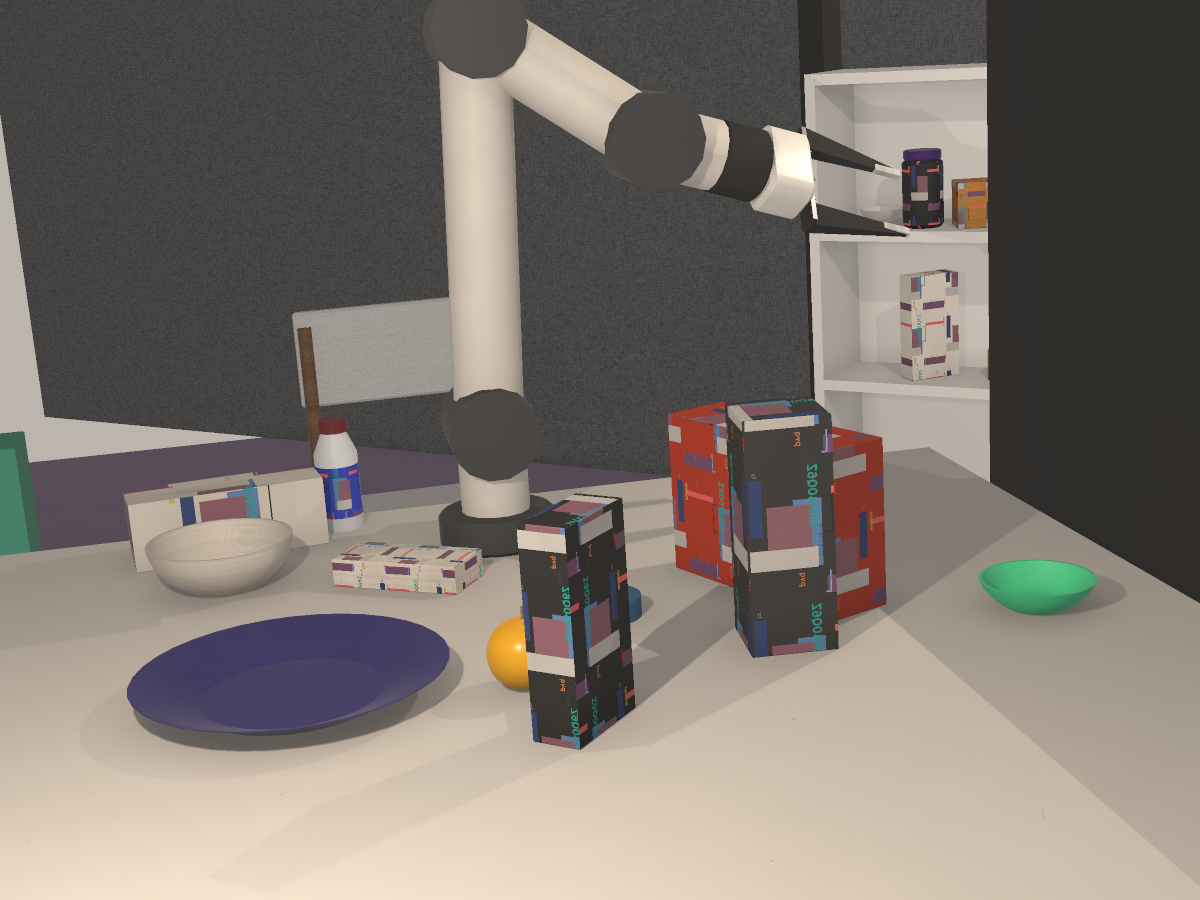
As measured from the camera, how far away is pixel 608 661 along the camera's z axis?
1.264 metres

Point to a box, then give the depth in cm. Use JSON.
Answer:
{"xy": [782, 525], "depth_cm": 136.8}

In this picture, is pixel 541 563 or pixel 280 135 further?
pixel 280 135

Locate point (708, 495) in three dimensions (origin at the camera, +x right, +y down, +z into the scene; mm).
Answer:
(100, 42, 1569)

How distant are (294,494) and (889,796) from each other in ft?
2.720

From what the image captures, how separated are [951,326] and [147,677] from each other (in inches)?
68.95

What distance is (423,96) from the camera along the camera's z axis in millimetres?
5401

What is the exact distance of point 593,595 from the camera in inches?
48.73

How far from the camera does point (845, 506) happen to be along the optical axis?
56.96 inches

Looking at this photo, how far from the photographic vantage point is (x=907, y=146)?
284.1cm

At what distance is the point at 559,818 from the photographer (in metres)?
1.134

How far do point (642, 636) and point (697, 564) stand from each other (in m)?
0.164

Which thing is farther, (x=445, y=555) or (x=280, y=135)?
(x=280, y=135)

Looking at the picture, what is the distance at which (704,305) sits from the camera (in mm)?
5054

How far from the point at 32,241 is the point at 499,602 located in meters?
5.445

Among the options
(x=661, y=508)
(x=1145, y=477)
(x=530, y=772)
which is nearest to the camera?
(x=530, y=772)

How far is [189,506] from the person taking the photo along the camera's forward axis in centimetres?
172.9

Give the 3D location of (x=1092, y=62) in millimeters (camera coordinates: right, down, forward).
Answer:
(490, -386, 1696)
